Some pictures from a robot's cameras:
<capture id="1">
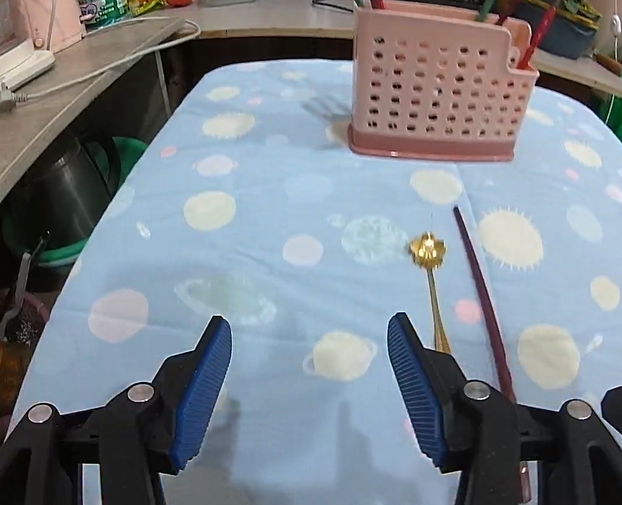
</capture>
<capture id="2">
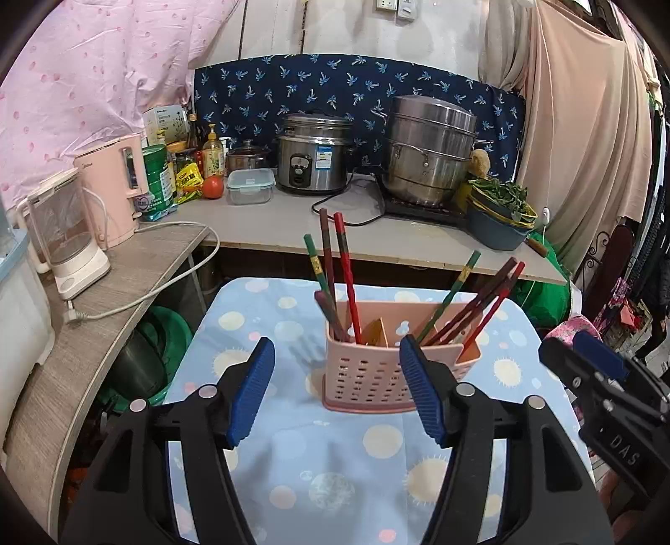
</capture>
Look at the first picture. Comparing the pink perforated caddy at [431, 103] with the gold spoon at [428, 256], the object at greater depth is the pink perforated caddy.
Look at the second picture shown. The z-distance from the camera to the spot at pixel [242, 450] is 9.6in.
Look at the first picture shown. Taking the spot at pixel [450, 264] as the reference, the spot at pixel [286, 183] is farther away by 2.4in.
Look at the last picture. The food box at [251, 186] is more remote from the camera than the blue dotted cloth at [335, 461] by 17.1in.
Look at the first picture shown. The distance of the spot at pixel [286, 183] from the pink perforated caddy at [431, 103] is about 6.1in.
